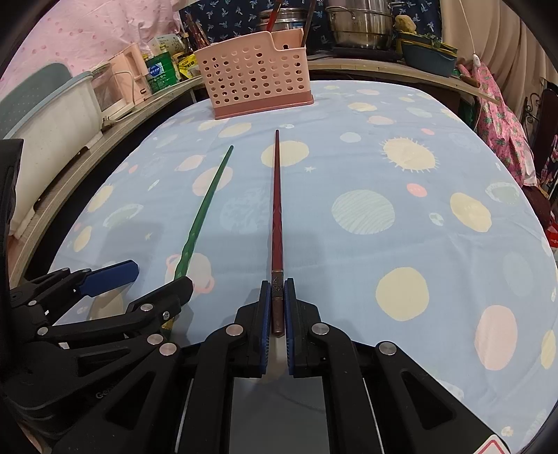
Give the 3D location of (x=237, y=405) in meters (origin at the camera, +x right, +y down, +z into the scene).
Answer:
(-0.023, 0.092, 0.088)

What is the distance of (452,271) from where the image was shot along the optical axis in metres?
0.110

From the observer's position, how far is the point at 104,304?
0.465ft

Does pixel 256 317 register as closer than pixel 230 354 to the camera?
No

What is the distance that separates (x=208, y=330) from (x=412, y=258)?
0.456ft

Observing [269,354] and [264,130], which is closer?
[269,354]

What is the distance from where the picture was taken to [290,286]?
0.361 feet

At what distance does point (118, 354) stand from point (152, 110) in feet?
1.809

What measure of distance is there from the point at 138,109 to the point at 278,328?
0.662 metres

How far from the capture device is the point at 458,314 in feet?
0.303

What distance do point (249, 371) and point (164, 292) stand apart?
2.99 inches

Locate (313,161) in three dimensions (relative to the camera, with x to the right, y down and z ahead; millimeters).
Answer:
(33, -73, 206)

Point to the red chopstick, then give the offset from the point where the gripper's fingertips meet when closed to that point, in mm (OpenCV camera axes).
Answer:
(277, 209), offset (-3, -56, 37)

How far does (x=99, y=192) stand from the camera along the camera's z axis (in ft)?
0.945

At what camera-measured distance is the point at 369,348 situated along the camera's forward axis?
69mm

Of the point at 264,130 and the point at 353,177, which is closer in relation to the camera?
the point at 353,177

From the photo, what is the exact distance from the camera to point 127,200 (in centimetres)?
23.7

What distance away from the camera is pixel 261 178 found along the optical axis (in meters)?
0.201
